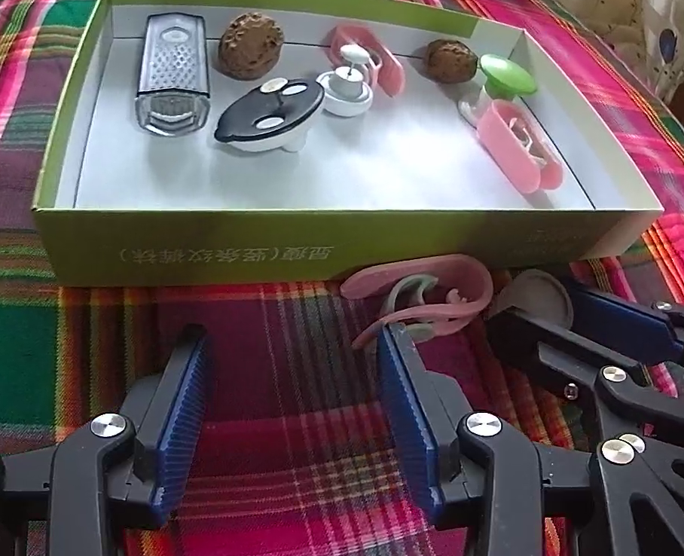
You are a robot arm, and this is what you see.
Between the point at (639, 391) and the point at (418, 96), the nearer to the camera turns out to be the point at (639, 391).
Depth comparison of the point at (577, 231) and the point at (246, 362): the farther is the point at (577, 231).
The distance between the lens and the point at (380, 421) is 5 inches.
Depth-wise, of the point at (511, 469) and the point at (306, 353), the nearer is the point at (511, 469).
